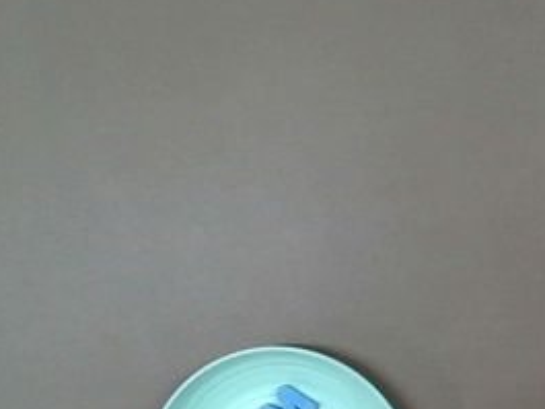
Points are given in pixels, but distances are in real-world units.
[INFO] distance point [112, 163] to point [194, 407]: 19.3 cm
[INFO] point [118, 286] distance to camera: 62.8 cm
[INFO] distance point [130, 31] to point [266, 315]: 23.4 cm
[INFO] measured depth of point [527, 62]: 57.4 cm
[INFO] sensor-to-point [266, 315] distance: 60.2 cm
